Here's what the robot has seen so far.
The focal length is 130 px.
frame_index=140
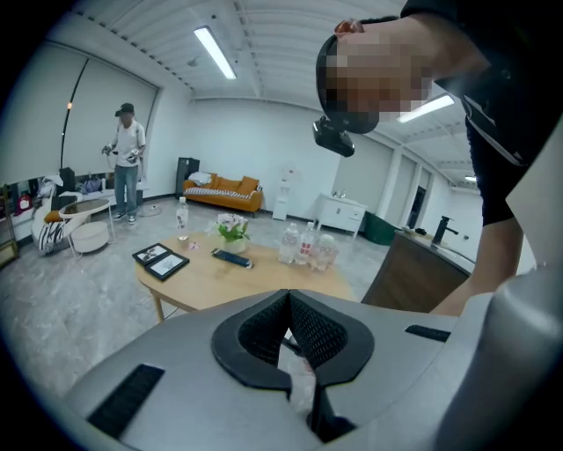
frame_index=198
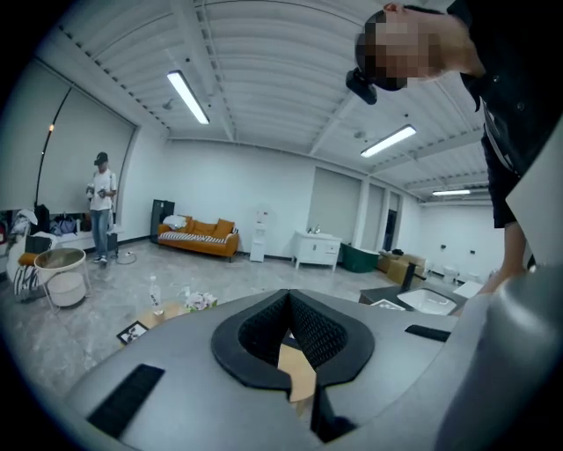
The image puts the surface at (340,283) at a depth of 7.7 feet.
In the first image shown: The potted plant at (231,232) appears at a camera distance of 1.9 feet.
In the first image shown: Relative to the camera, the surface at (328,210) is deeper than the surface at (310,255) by 6.9 feet.
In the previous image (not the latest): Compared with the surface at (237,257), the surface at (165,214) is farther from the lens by 4.1 feet.
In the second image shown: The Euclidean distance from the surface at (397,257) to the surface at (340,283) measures 6.7 feet.
